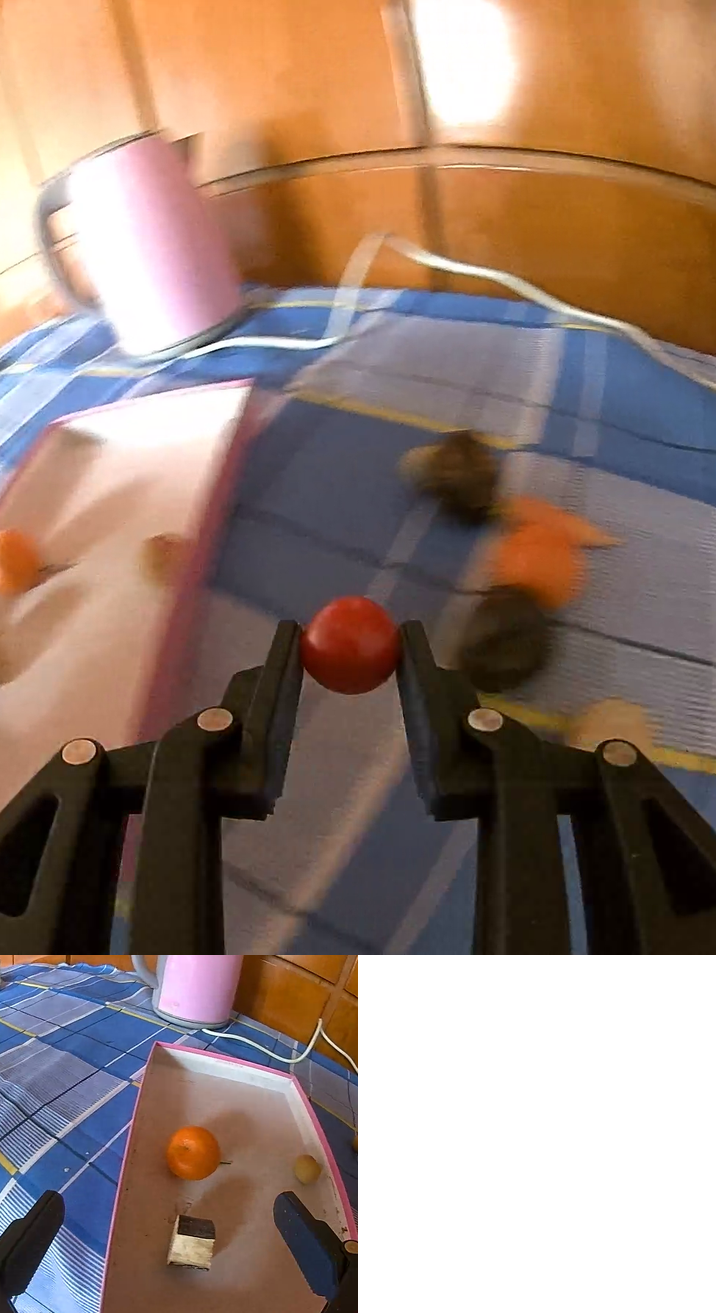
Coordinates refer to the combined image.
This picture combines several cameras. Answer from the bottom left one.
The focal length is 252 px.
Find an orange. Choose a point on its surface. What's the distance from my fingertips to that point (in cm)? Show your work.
Where the fingertips would meet: at (167, 1183), depth ≈ 13.1 cm
Orange: at (193, 1153), depth ≈ 17.5 cm
Ahead = object depth − fingertip depth = 17.5 − 13.1 = 4.4 cm
Right of the fingertips ≈ 1.8 cm
Down from the fingertips ≈ -1.0 cm
Total distance = √(ahead² + right² + down²) = √(4.4² + 1.8² + (-1.0)²) = 4.9 cm
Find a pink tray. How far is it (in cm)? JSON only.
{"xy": [252, 1119], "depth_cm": 26.2}
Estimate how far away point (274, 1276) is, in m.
0.144
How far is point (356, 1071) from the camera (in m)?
0.412
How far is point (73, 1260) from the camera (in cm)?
13.9
